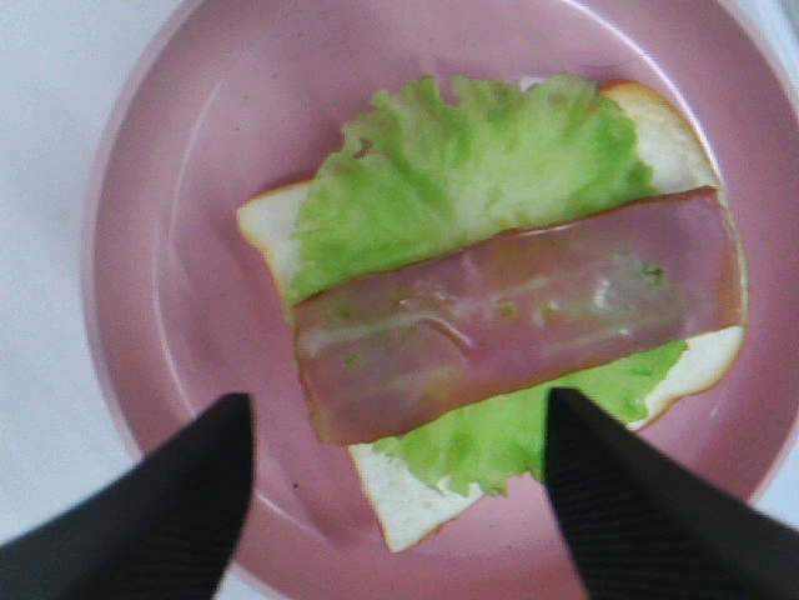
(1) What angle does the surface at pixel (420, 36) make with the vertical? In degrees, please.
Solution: approximately 80 deg
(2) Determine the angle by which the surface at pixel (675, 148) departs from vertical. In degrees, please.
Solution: approximately 79 deg
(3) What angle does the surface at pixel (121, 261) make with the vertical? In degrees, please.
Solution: approximately 37 deg
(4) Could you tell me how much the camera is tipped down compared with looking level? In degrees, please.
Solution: approximately 78 deg
